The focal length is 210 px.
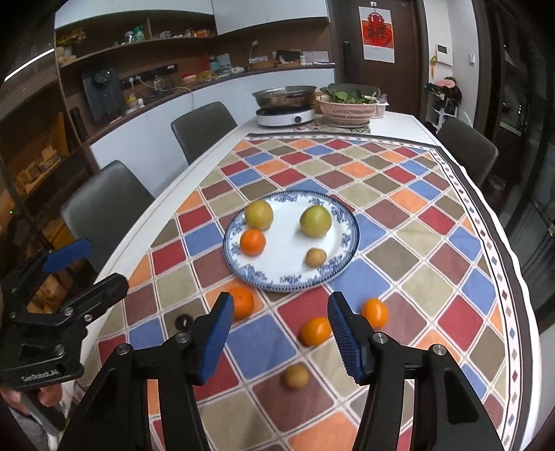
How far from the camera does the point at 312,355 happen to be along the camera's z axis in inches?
8.51

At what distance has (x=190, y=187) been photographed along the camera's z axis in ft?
1.720

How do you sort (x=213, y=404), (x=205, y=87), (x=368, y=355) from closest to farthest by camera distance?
(x=368, y=355), (x=213, y=404), (x=205, y=87)

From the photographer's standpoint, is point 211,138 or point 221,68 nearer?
point 211,138

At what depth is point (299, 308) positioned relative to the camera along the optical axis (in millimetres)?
262

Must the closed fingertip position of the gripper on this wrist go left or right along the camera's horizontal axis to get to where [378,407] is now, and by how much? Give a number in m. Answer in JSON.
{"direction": "right", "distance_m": 0.028}

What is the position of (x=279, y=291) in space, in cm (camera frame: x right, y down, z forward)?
(-0.1, 6.7, 26.8)

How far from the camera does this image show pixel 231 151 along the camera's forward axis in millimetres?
659

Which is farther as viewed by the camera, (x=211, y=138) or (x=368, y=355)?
(x=211, y=138)

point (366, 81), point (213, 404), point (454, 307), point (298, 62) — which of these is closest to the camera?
point (213, 404)

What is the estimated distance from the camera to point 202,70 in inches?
62.72

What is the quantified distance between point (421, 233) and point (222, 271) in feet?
1.116

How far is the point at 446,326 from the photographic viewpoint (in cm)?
20.1

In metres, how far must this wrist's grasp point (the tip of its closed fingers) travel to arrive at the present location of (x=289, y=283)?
0.148

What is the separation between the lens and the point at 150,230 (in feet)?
1.387

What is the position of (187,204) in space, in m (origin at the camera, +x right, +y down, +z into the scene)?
(-0.220, -0.080, 0.465)

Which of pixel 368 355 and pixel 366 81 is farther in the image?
pixel 366 81

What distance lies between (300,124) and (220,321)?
859mm

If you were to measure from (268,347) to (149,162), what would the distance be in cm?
112.4

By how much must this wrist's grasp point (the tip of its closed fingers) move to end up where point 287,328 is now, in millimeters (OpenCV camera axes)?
(7, 72, 116)

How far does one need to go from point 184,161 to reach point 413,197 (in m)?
1.274

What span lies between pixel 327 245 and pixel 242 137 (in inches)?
24.38

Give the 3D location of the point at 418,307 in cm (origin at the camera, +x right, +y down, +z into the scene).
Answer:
(18.3, 9.0, 23.1)

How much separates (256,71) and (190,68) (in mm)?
654

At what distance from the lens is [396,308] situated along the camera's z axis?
237mm

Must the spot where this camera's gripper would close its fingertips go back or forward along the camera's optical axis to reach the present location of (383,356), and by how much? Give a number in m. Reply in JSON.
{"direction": "back", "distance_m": 0.065}

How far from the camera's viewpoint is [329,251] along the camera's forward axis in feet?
1.022
